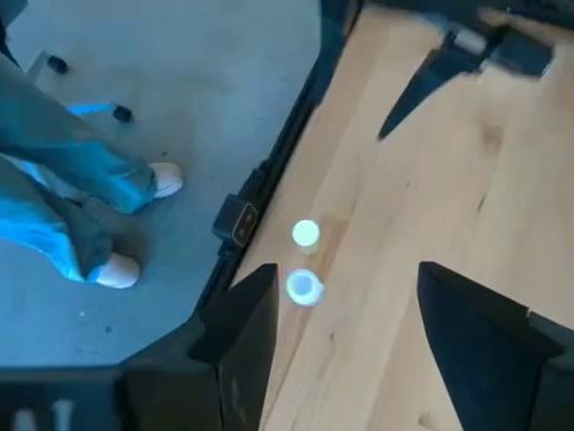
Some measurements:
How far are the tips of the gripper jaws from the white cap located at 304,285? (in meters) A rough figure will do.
0.27 m.
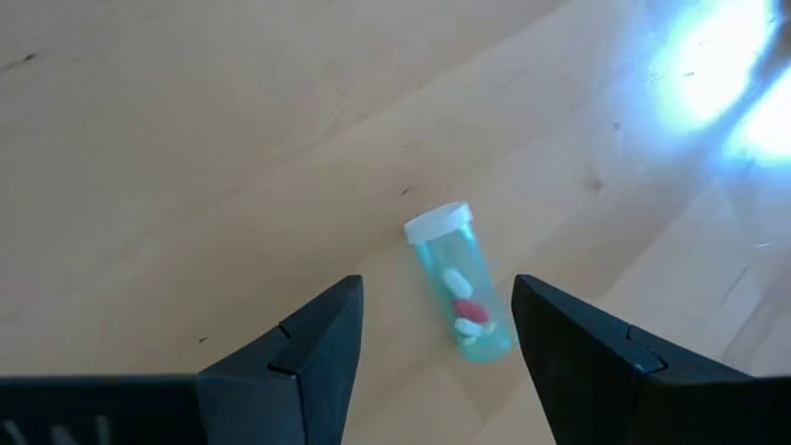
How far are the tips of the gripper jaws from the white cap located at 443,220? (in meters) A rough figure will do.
0.05 m.
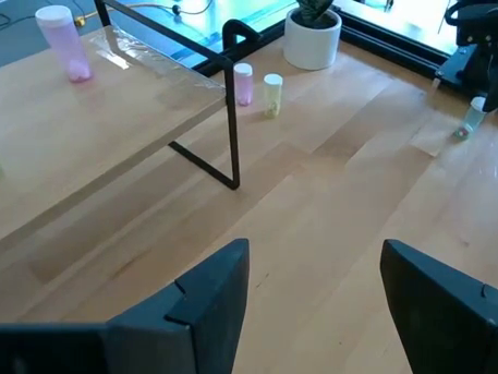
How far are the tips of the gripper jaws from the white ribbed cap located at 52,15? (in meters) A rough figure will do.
0.33 m.
